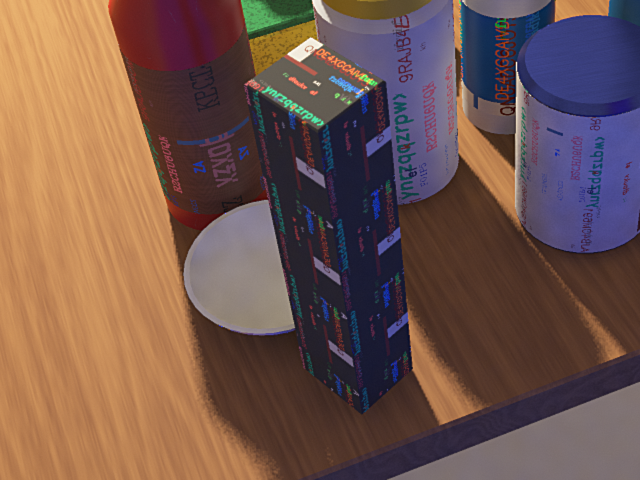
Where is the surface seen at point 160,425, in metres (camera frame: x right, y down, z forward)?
(-0.081, 0.094, 0.621)

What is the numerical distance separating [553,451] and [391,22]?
1012 millimetres

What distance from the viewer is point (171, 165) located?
2.196 feet

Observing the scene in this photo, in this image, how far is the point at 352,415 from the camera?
0.61 meters

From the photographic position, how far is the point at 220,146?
2.149ft

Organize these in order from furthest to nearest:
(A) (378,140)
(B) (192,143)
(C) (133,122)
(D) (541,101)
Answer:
(C) (133,122) → (B) (192,143) → (D) (541,101) → (A) (378,140)

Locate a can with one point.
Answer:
(579, 134)

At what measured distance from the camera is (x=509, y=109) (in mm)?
714

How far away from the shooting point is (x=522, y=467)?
1498 millimetres

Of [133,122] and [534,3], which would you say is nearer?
[534,3]

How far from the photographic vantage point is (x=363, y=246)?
20.84 inches

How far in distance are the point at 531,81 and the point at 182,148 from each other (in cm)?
18.8

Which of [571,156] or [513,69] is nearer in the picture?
[571,156]

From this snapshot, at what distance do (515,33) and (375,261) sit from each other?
0.641ft

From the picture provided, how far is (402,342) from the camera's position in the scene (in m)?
0.60

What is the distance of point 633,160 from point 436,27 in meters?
0.12

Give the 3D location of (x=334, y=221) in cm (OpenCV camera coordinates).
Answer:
(0.6, -0.8, 50.3)

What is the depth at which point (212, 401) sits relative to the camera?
62.7cm
